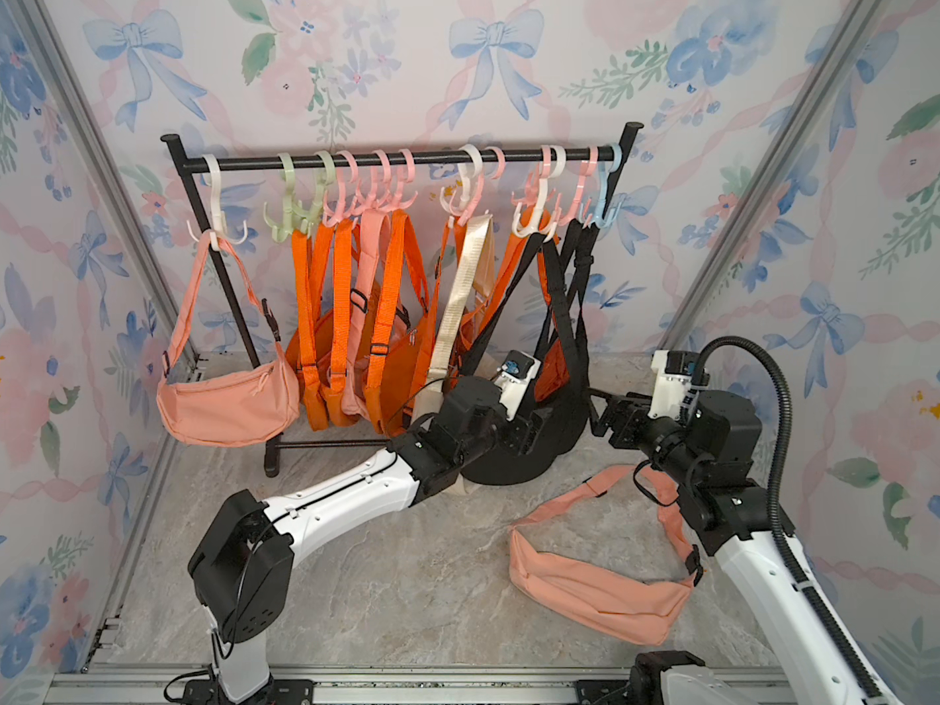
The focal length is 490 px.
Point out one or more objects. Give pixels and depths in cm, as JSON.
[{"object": "white hook", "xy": [219, 231], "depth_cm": 73.2}]
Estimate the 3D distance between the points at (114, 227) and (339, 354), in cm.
53.1
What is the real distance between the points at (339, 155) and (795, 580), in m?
0.714
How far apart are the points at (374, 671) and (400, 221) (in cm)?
72.0
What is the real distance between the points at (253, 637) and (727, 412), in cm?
56.0
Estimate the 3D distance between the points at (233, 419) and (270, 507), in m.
0.496
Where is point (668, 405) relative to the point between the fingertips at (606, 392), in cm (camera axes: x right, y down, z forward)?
4.0, 2.0, -10.0
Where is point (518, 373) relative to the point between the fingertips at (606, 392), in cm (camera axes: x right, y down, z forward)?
-15.6, -2.3, -9.1
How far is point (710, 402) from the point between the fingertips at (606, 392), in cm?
19.7
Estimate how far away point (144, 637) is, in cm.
82.4
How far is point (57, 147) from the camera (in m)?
0.792
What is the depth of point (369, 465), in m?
0.571
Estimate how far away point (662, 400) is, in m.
0.649
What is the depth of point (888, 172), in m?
0.713
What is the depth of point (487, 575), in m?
0.892
